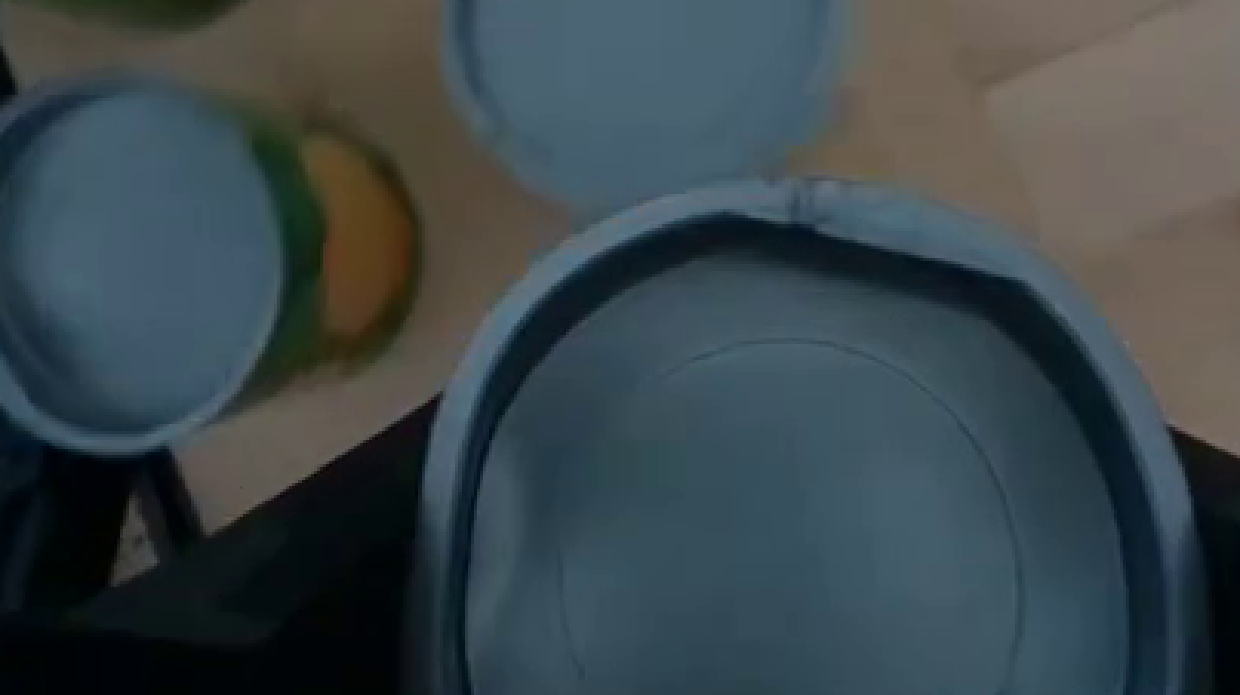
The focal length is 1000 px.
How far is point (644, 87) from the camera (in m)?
0.159
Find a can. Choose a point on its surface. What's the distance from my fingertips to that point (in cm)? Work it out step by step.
Where the fingertips would meet: pixel (785, 438), depth: about 11.0 cm
Can: pixel (176, 244), depth: about 17.4 cm
Ahead = object depth - fingertip depth = 17.4 - 11.0 = 6.4 cm
Right of the fingertips: about -10.1 cm
Down from the fingertips: about -2.3 cm
Distance = sqrt(ahead^2 + right^2 + down^2) = sqrt(6.4^2 + (-10.1)^2 + (-2.3)^2) = 12.2 cm
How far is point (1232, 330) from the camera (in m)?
0.242
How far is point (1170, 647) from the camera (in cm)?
7.8
